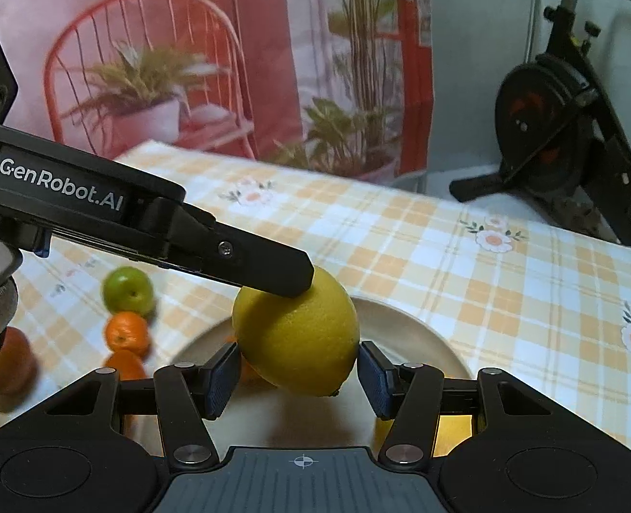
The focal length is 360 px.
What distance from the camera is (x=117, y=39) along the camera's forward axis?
1.637 feet

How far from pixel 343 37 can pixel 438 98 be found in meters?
0.739

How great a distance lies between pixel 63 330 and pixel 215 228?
0.877 ft

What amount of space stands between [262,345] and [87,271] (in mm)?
305

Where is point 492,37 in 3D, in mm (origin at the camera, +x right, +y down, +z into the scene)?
(693, -845, 1084)

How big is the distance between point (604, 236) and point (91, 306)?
1.388m

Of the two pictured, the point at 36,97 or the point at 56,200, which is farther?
the point at 36,97

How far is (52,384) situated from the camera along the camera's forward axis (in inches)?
8.72

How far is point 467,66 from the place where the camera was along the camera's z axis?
1176 millimetres

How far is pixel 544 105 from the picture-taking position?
0.901 m

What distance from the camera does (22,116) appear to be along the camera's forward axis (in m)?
0.479

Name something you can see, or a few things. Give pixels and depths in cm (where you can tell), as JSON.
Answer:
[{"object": "plate", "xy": [413, 322], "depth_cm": 21.8}, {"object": "smaller lemon", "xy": [451, 429]}, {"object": "orange", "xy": [9, 361], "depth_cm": 19.4}, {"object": "green fruit", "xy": [129, 290], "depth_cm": 25.1}]

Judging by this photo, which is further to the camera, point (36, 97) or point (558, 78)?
point (558, 78)

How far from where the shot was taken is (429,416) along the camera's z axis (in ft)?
0.227

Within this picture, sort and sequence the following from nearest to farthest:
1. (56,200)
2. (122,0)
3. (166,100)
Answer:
(56,200), (122,0), (166,100)

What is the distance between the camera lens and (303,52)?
683 millimetres

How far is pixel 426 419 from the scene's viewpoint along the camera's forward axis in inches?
2.69

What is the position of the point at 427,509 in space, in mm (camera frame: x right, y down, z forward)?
(17, 38, 43)
